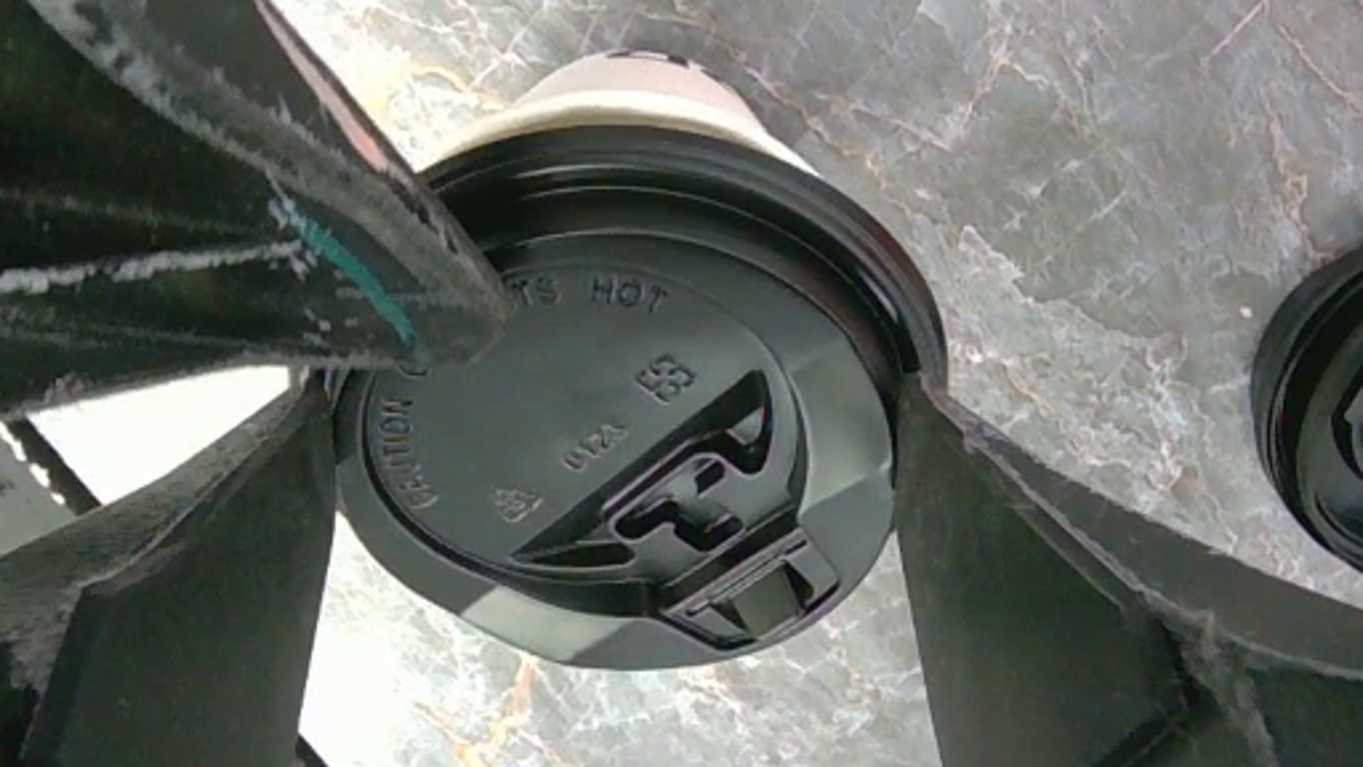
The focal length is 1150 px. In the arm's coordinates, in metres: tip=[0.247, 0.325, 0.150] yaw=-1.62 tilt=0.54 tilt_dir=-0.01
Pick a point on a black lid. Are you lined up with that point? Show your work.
Black lid: pixel (616, 486)
Going straight down, the gripper lands at: (619, 403)
Error right in the image ~ 0.000 m
Error up in the image ~ -0.014 m
Image right, in the arm's axes = (cos(yaw), sin(yaw)) = (cos(-1.62), sin(-1.62)) = (-0.049, -0.999)
Image up, in the arm's axes = (-sin(yaw), cos(yaw)) = (0.999, -0.049)
Move = error right * image right + error up * image up = 0.000 * (-0.049, -0.999) + (-0.014) * (0.999, -0.049) = (-0.014, 0.001) m
Target = tip + move = (0.247, 0.325) + (-0.014, 0.001) = (0.233, 0.326) m
Length of the move = sqrt((-0.014)**2 + 0.001**2) = 0.014 m
Lined up (within 0.02 m)? 0.014 < 0.02, so yes
